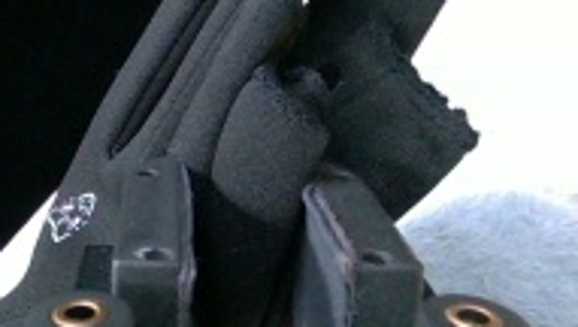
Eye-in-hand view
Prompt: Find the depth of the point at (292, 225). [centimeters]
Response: 9.5 cm

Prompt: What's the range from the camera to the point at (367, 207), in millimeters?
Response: 89 mm

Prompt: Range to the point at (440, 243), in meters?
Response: 0.234 m

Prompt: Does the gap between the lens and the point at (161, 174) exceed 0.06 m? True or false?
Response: true

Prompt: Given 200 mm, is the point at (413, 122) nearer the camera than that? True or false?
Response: true

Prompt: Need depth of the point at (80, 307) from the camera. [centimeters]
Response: 6.8 cm

